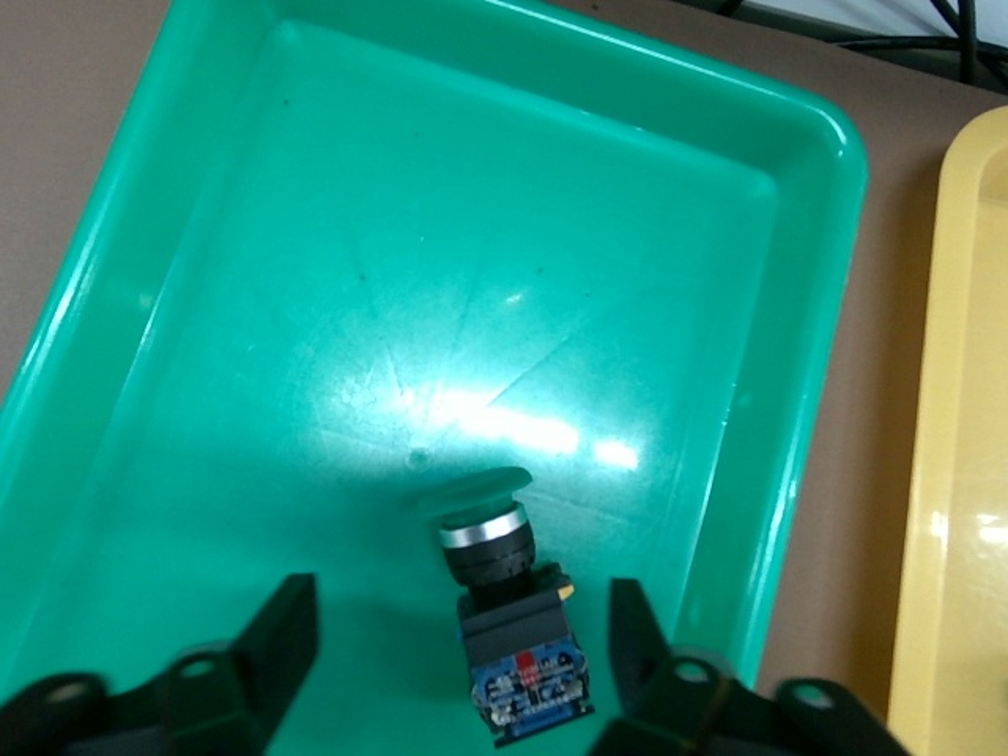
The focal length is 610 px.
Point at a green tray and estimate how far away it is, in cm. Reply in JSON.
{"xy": [400, 244], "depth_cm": 22.9}
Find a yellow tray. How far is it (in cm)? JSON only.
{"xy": [950, 673], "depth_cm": 22.4}
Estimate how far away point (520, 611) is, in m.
0.186
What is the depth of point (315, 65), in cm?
23.5
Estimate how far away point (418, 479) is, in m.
0.218
